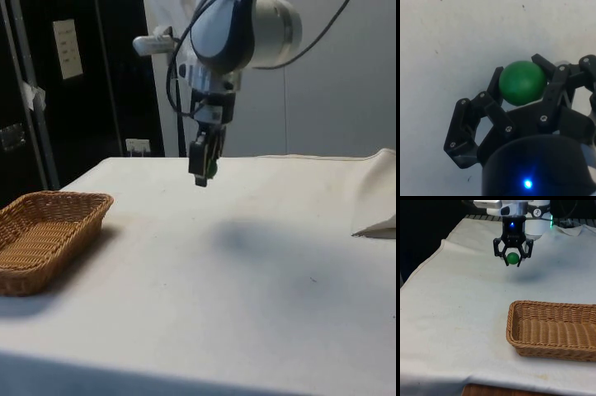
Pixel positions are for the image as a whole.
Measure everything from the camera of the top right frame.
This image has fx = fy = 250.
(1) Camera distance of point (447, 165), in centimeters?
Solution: 44.7 centimeters from the camera.
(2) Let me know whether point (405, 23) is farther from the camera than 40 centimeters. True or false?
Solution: false
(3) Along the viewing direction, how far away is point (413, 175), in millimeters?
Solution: The depth is 465 millimeters.
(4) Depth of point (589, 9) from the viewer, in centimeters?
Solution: Roughly 30.1 centimeters from the viewpoint.
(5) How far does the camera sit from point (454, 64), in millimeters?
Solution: 345 millimeters, roughly.
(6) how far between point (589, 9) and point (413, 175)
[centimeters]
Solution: Estimated: 40.2 centimeters.
